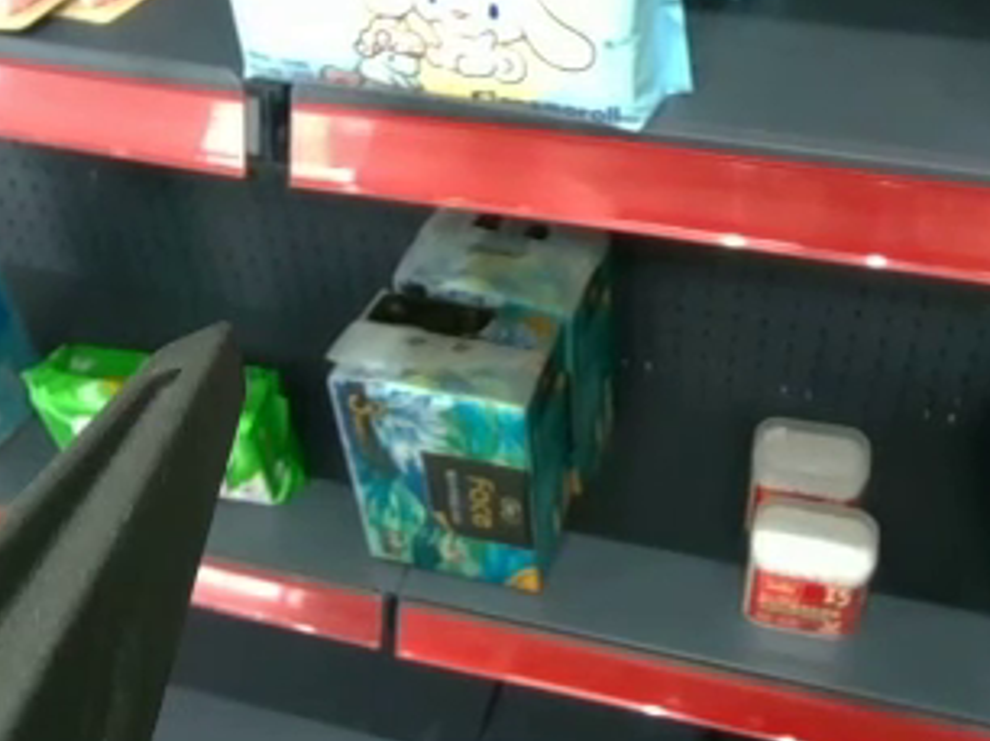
Which is farther away in this picture, the teal box at pixel (451,386) or the green wipes pack at pixel (76,383)? Answer in JSON.
Answer: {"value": "green wipes pack"}
In this image, is the teal box at pixel (451,386) narrower than 0.1 m? Answer in JSON.
Answer: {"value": false}
